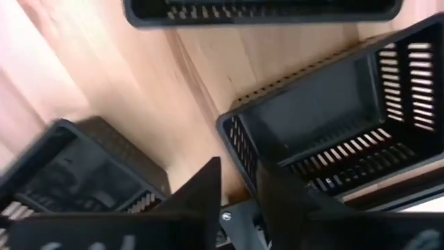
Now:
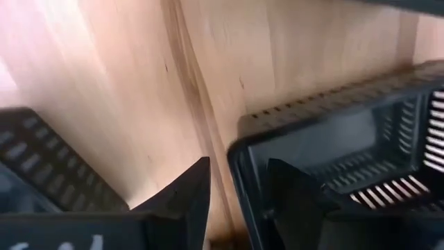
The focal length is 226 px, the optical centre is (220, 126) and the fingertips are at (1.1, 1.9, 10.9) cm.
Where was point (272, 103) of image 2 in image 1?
[254, 88]
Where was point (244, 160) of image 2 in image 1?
[231, 130]
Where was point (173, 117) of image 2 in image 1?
[187, 109]
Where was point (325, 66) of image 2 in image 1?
[289, 56]
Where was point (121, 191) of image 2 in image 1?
[160, 163]
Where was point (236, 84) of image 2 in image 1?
[226, 79]
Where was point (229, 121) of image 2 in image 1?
[225, 106]
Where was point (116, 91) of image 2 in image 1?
[148, 97]
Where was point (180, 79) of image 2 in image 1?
[186, 81]
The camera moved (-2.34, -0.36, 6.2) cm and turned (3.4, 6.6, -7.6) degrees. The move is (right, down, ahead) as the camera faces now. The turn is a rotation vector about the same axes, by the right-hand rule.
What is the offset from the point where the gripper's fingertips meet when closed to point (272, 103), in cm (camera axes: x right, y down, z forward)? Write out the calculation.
Same point in image 1: (254, 88)
Lens distortion: small
With the camera's turn undone = (254, 88) rotated by (-3.4, -6.6, 7.6) degrees = (231, 105)
Shift in x = 231 - 272 = -41 px
Pixels from centre = 231 - 220 = 11 px
Depth = (focal length * move right - pixels from centre * move ahead) / shift = (226 * (-2.34) - 11 * 6.2) / (-41) = (-528.84 - 68.2) / (-41) = -597.04 / (-41) = 14.6 cm
Right of the camera = (x - centre x) * depth / focal length = (272 - 220) * 14.6 / 226 = 3.4 cm
Down from the camera = (y - centre y) * depth / focal length = (103 - 126) * 14.6 / 226 = -1.5 cm
From the fingertips = (right, down, depth) - fingertips = (3.4, -1.5, 14.6) - (1.1, 1.9, 10.9) = (2.3, -3.4, 3.7) cm
Would closing now pinch that exact spot? no
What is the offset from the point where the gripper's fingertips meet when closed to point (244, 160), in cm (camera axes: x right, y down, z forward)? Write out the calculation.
Same point in image 1: (231, 130)
Lens distortion: small
With the camera's turn undone = (231, 130) rotated by (-3.4, -6.6, 7.6) degrees = (203, 143)
Shift in x = 203 - 244 = -41 px
Pixels from centre = 203 - 220 = -17 px
Depth = (focal length * move right - pixels from centre * move ahead) / shift = (226 * (-2.34) - (-17) * 6.2) / (-41) = (-528.84 - (-105.4)) / (-41) = -423.44 / (-41) = 10.3 cm
Right of the camera = (x - centre x) * depth / focal length = (244 - 220) * 10.3 / 226 = 1.1 cm
Down from the camera = (y - centre y) * depth / focal length = (160 - 126) * 10.3 / 226 = 1.5 cm
From the fingertips = (right, down, depth) - fingertips = (1.1, 1.5, 10.3) - (1.1, 1.9, 10.9) = (0.0, -0.4, -0.6) cm
Would closing now pinch that exact spot? yes
